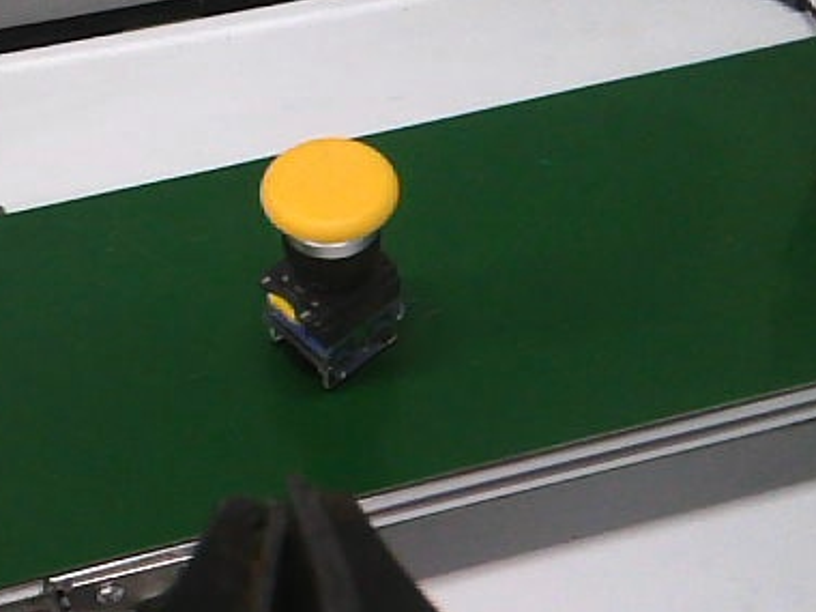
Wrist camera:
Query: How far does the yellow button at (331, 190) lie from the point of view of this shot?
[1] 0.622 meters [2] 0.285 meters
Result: 2
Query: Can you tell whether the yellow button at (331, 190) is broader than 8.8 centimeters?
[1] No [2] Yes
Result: 1
